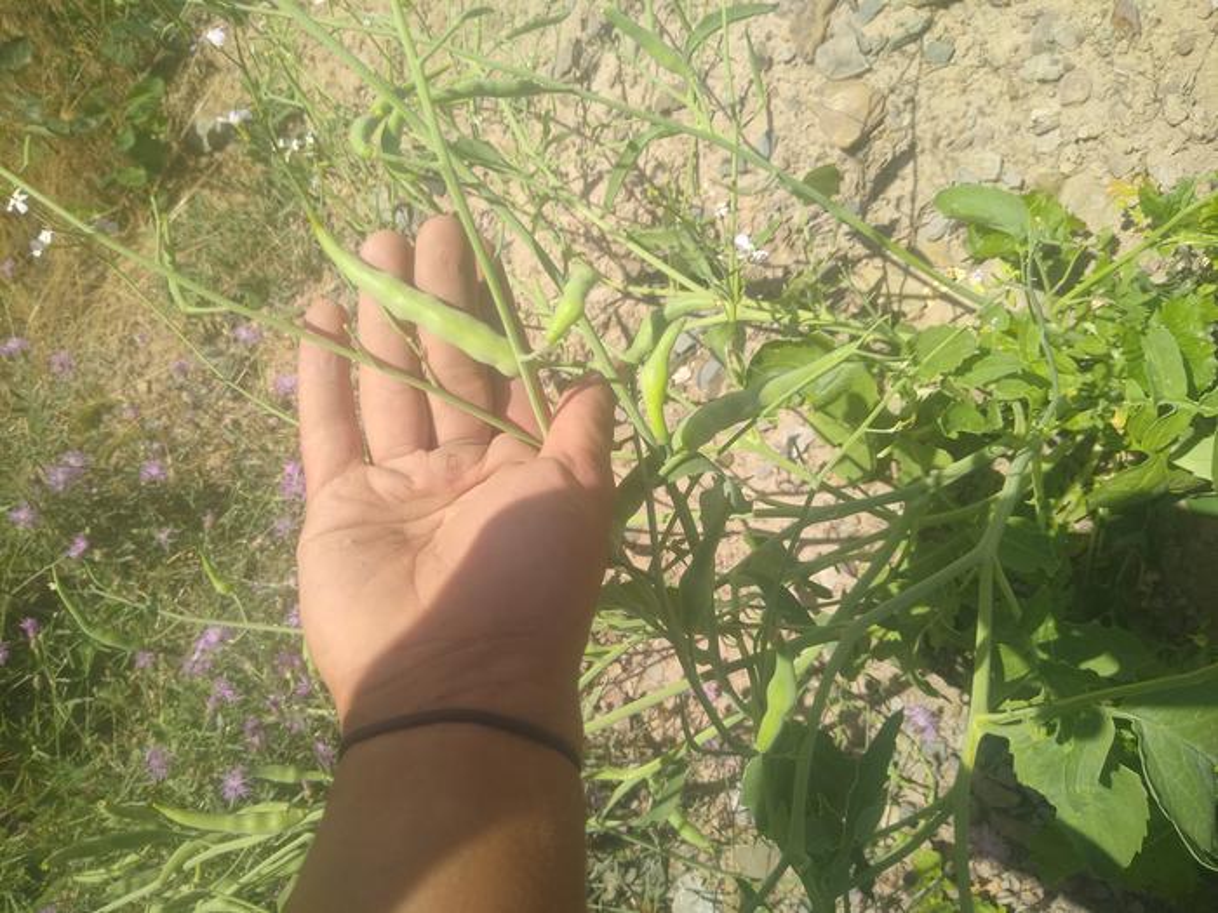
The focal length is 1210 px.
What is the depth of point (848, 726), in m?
0.523
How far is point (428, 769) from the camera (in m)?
0.363
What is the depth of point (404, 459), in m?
0.463
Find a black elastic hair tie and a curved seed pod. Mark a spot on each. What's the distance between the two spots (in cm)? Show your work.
Black elastic hair tie: pixel (461, 719), depth ~ 36.9 cm
Curved seed pod: pixel (421, 308), depth ~ 35.4 cm
Gap in the image plane ~ 12.4 cm
Depth gap = 36.9 - 35.4 = 1.5 cm
Total distance = sqrt(gap in the image plane**2 + depth gap**2) = sqrt(12.4**2 + 1.5**2) = 12.5 cm
